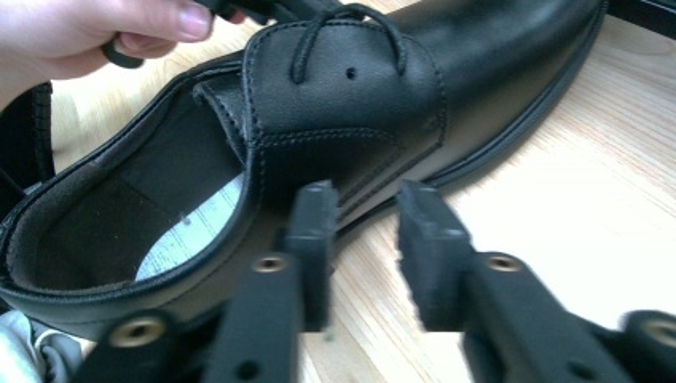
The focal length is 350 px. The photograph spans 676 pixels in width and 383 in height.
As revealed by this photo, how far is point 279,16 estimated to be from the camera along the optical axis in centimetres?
16.9

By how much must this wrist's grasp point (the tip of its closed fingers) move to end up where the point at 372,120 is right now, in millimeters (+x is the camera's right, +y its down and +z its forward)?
(3, -31, 7)

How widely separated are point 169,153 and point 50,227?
4.9cm

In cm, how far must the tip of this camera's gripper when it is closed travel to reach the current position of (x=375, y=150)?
2.5

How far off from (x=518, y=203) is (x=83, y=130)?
34.2cm

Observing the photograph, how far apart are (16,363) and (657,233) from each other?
1.153ft

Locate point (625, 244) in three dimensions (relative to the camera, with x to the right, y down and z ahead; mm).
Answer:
(119, 22, 142)

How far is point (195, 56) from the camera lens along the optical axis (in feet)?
0.980

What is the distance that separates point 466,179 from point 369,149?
0.075 meters

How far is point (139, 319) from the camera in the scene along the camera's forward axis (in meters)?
0.062

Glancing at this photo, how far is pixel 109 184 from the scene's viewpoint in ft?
0.455

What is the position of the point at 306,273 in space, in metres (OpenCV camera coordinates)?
(-0.007, 0.018, 0.075)

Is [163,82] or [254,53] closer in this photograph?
[254,53]

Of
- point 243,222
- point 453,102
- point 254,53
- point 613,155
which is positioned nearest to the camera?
point 243,222

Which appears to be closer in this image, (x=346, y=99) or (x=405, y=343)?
(x=346, y=99)

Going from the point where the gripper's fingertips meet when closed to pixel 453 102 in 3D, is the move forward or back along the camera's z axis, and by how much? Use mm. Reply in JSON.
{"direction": "forward", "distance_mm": 22}

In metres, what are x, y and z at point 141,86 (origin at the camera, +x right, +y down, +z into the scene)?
(-0.173, -0.092, 0.303)

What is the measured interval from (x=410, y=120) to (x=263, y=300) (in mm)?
90

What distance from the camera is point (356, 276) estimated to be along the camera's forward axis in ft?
0.558

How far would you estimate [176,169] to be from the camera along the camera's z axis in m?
0.150

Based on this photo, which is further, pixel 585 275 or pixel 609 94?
pixel 609 94

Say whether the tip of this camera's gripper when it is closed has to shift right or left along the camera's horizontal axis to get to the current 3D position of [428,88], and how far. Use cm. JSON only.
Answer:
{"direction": "right", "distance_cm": 2.5}

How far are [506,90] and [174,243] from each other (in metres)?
0.161

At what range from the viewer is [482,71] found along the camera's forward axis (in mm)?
138

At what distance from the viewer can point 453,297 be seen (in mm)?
79

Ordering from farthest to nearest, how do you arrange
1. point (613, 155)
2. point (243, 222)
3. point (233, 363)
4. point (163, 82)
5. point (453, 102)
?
point (163, 82) → point (613, 155) → point (453, 102) → point (243, 222) → point (233, 363)

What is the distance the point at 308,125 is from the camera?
0.111 metres
